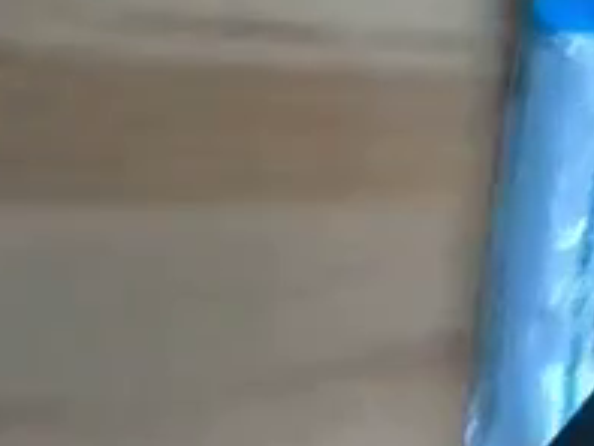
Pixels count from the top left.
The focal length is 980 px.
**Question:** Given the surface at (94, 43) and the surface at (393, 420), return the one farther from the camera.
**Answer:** The surface at (393, 420)

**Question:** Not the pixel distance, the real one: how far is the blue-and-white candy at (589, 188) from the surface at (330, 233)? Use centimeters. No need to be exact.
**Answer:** ~4 centimetres

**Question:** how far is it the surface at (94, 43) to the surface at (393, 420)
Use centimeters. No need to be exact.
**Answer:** ~6 centimetres

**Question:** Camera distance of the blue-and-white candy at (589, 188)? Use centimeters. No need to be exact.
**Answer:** ~13 centimetres

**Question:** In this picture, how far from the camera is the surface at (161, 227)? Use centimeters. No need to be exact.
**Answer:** ~13 centimetres

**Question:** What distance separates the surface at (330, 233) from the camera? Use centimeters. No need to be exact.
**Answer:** ~13 centimetres

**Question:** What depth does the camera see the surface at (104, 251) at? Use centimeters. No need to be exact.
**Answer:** ~12 centimetres

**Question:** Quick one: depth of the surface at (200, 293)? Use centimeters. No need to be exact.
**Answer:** ~13 centimetres

